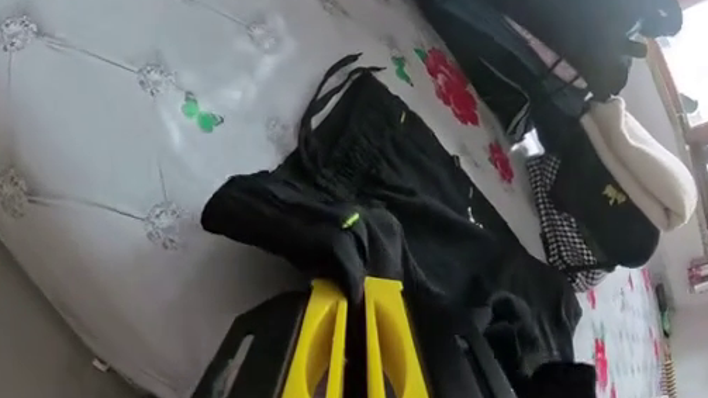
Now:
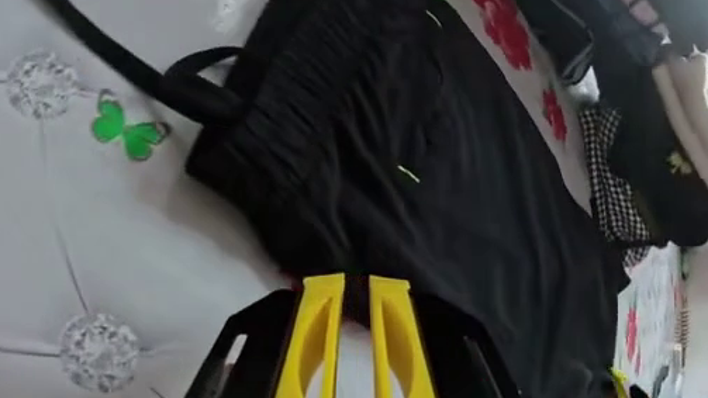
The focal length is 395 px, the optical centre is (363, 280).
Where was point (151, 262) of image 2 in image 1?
[207, 185]
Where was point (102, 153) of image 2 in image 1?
[185, 123]
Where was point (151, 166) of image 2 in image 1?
[211, 140]
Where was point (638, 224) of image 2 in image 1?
[585, 251]
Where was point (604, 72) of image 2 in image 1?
[542, 127]
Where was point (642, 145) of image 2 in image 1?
[580, 183]
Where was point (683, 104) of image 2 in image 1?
[608, 143]
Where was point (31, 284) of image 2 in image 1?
[137, 178]
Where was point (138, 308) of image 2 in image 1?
[196, 207]
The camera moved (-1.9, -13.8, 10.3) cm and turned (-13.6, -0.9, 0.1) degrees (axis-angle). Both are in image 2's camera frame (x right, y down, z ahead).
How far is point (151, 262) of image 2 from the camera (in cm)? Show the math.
In image 1: (207, 185)
Lens distortion: too large to triangulate
Estimated depth ≈ 17.7 cm
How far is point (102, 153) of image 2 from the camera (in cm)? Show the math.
In image 1: (185, 123)
Lens distortion: too large to triangulate
Estimated depth ≈ 16.1 cm
